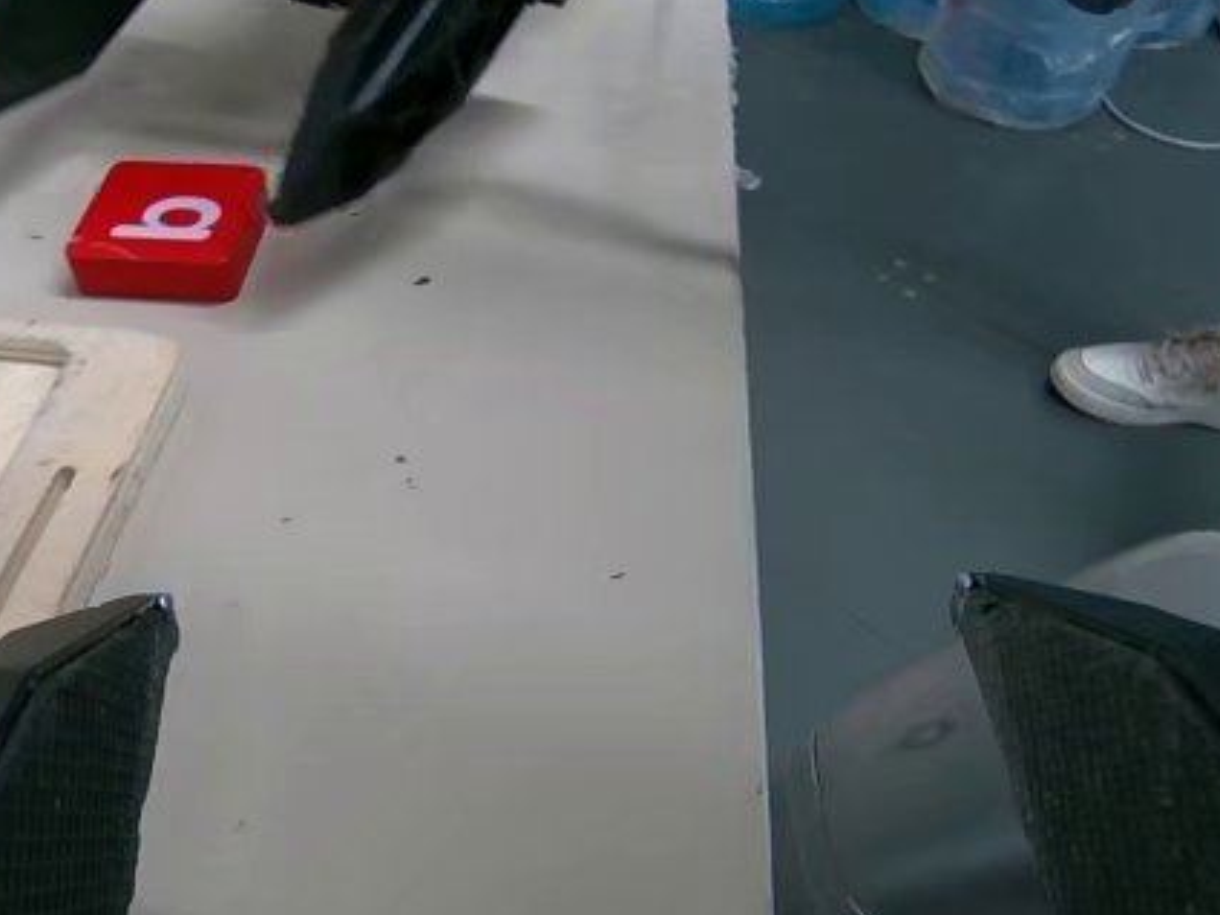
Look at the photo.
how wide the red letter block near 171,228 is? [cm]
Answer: 3 centimeters
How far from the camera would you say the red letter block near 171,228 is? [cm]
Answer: 20 centimeters
